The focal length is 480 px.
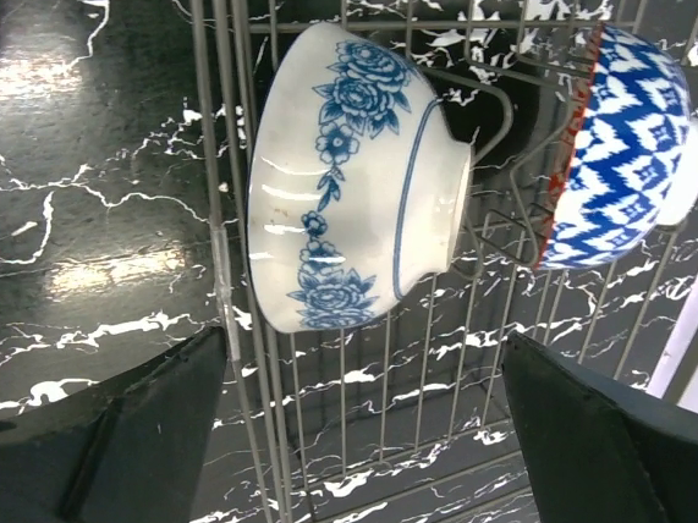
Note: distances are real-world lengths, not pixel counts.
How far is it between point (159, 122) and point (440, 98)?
14.1 cm

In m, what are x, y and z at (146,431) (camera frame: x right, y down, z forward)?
(-0.041, 0.034, 0.096)

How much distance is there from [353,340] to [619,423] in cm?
25.0

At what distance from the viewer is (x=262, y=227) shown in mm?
141

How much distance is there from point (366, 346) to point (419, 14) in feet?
0.667

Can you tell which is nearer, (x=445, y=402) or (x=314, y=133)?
(x=314, y=133)

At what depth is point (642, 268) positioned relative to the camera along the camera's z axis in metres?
0.397

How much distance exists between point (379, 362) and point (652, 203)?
0.208m

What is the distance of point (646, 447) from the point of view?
0.226 ft

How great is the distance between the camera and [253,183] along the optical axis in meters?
0.138

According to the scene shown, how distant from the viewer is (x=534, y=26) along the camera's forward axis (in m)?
0.252

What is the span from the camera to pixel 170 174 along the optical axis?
0.229 metres

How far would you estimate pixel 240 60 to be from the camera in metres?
0.216

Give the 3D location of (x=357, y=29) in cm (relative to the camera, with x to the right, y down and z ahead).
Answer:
(0.4, -10.8, 22.5)

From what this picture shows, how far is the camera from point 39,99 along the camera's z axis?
198 millimetres

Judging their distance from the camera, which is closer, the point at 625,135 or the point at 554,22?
the point at 625,135

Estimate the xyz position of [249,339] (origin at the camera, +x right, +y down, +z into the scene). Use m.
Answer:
(-0.060, 0.047, 0.292)

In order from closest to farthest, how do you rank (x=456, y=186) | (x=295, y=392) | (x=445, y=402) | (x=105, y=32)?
(x=456, y=186)
(x=105, y=32)
(x=295, y=392)
(x=445, y=402)

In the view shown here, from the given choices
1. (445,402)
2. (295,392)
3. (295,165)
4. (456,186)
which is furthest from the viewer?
(445,402)

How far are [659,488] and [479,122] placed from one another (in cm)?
23.7

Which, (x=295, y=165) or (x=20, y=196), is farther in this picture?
(x=20, y=196)

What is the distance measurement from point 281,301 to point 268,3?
0.134 meters

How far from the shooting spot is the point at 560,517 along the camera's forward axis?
0.333ft
